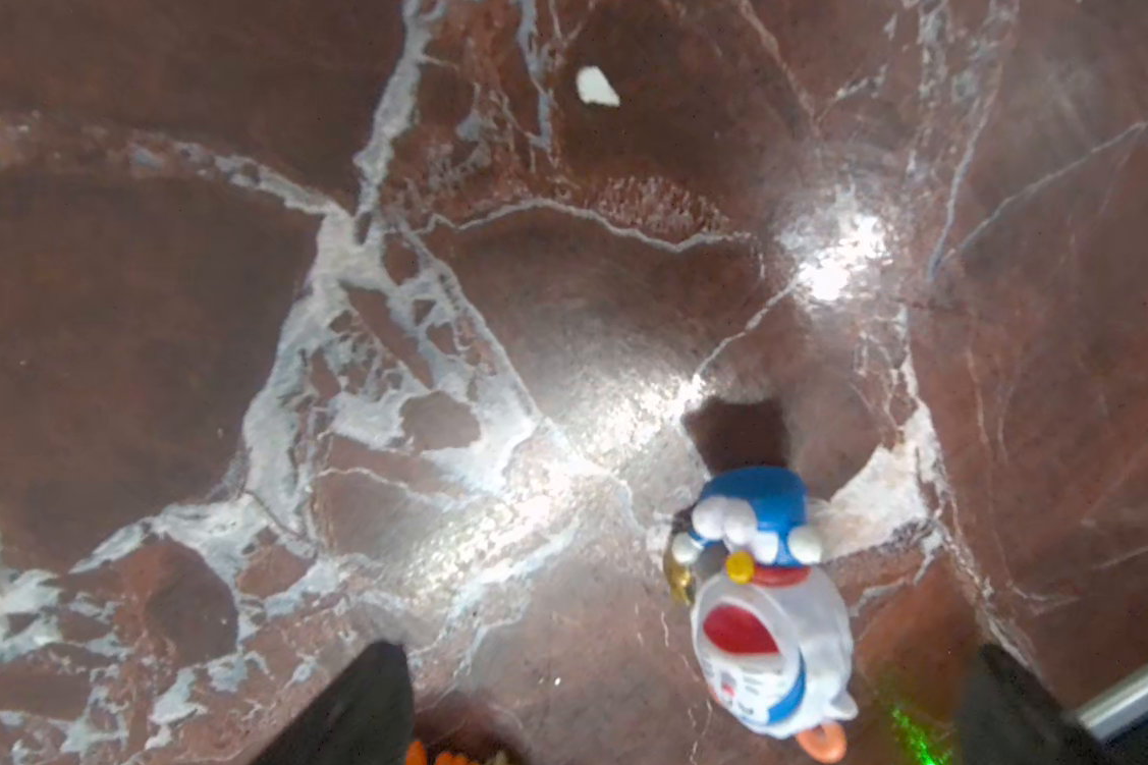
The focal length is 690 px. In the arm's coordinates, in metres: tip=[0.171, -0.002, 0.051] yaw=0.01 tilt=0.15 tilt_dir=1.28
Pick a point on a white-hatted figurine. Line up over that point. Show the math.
White-hatted figurine: pixel (769, 619)
Spot straight below the gripper: (657, 471)
Offset right in the picture ≈ 0.019 m
Offset up in the picture ≈ -0.013 m
Picture right, in the arm's axes = (cos(yaw), sin(yaw)) = (cos(0.01), sin(0.01)) = (1.000, 0.010)
Picture up, in the arm's axes = (-sin(yaw), cos(yaw)) = (-0.010, 1.000)
Move = offset right × picture right + offset up × picture up = 0.019 × (1.000, 0.010) + (-0.013) × (-0.010, 1.000) = (0.019, -0.013) m
Goal = tip + move = (0.171, -0.002) + (0.019, -0.013) = (0.190, -0.015) m
Distance to move = √(0.019² + (-0.013)²) = 0.023 m
Lined up to begin with (within 0.02 m)? 0.023 ≥ 0.02, so no
